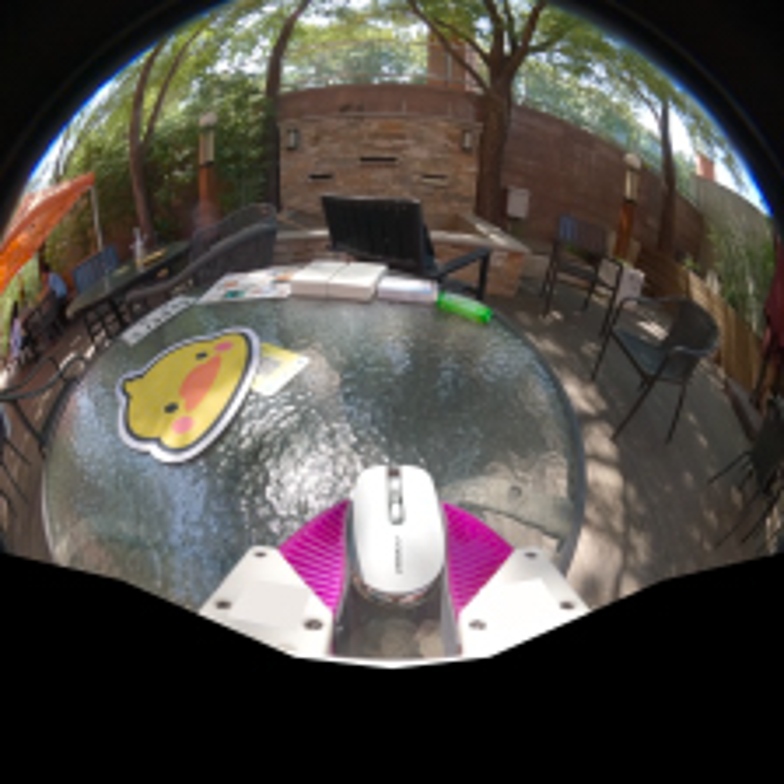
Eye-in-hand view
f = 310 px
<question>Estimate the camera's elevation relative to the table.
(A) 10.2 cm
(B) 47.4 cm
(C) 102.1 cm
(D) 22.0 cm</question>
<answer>(D)</answer>
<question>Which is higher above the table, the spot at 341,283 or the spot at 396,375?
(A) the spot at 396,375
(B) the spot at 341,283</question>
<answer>(B)</answer>
